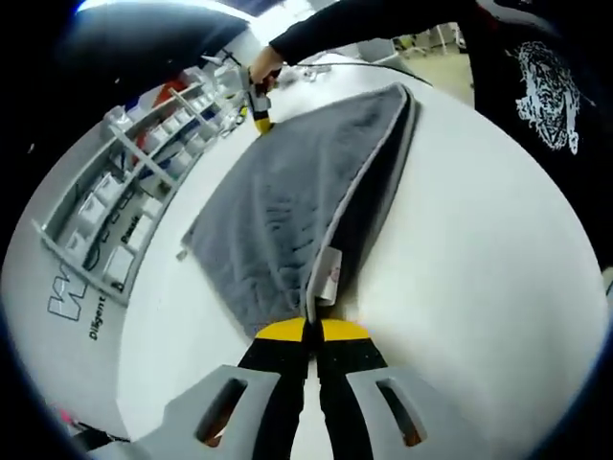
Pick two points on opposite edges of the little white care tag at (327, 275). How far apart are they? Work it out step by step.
True size ≈ 3.4 cm
Edge pixels: (323, 305), (332, 248)
Size in the image = √((332 − 323)² + (305 − 248)²) = 58 px
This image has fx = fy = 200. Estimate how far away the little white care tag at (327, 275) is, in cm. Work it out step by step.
Depth = focal length × true size / size in the image = 200 × 3.4 / 58 = 11.7 cm
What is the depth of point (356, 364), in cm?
6.4
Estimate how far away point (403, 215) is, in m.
0.13
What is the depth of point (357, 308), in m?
0.12
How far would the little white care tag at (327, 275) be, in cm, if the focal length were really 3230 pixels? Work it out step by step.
Depth = focal length × true size / size in the image = 3230 × 3.4 / 58 = 189.3 cm
